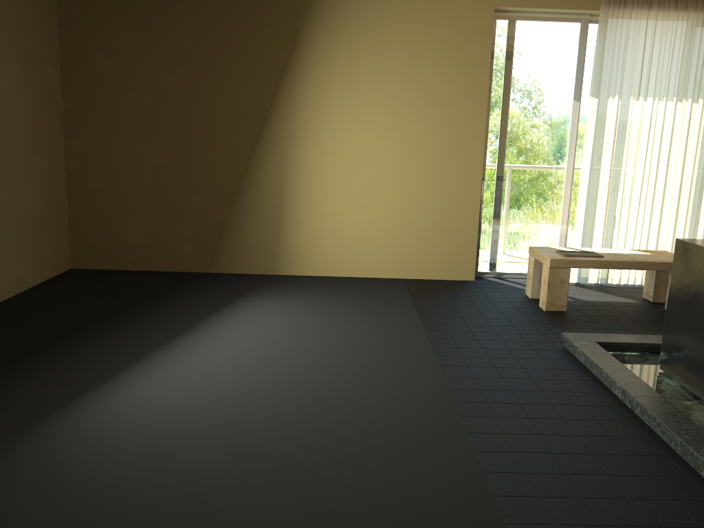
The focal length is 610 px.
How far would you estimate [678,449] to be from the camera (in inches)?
97.1

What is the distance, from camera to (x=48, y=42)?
485 cm

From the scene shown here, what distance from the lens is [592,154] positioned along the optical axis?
205 inches

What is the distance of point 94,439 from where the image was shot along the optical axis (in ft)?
7.95

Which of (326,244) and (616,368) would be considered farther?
(326,244)

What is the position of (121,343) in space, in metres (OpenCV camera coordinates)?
(-1.34, 0.51, 3.53)

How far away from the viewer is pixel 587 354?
3.38 meters

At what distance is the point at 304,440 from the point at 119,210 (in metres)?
3.54

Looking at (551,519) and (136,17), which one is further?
(136,17)

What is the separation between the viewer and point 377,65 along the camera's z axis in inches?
200

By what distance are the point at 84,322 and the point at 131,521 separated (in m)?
2.24

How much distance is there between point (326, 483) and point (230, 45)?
3.94 m

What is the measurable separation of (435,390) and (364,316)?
50.3 inches

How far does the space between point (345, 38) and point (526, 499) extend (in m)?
3.99

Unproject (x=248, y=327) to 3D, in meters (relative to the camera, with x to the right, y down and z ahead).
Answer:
(-0.66, 0.47, 3.90)

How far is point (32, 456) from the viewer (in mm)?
2283

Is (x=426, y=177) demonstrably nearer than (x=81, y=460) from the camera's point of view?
No

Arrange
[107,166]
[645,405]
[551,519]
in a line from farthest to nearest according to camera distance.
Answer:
[107,166] > [645,405] > [551,519]

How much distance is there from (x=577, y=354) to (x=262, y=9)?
360 cm

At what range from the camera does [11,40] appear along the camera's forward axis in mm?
4307

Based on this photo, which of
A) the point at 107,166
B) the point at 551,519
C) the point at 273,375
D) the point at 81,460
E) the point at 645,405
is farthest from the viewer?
the point at 107,166

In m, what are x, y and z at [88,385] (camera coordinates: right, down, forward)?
(-1.27, 0.63, 2.94)

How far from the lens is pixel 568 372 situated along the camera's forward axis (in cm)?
332
